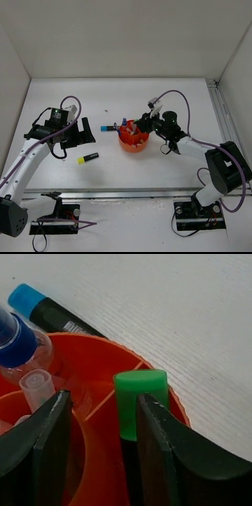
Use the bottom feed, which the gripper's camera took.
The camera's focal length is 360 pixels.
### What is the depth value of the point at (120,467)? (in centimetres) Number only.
19.8

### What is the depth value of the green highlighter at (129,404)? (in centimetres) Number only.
16.2

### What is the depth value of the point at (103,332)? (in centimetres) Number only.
30.7

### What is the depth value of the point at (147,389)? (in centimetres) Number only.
15.8

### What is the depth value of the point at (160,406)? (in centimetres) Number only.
12.5

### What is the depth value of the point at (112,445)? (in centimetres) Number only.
18.8

